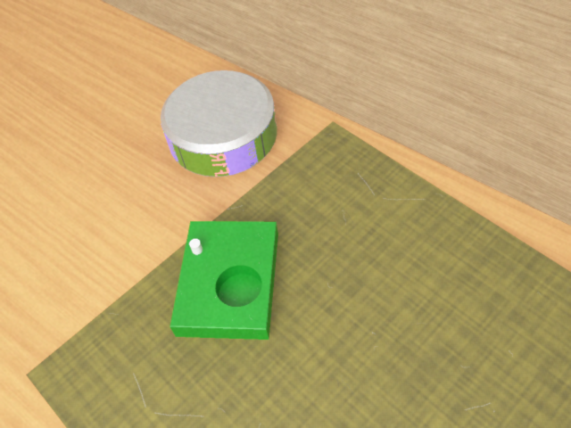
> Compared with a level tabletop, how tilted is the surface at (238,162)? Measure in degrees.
90
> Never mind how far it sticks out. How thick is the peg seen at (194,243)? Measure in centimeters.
0.7
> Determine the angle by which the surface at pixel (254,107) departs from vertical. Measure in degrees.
90
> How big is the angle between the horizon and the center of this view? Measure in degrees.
54
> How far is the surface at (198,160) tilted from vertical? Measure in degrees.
0
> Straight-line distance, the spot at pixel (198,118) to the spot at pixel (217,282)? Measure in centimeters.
12.9
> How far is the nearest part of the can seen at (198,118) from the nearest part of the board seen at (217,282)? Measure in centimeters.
4.9
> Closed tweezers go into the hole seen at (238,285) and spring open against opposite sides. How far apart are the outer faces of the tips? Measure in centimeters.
2.9
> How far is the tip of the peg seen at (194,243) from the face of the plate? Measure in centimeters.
0.8
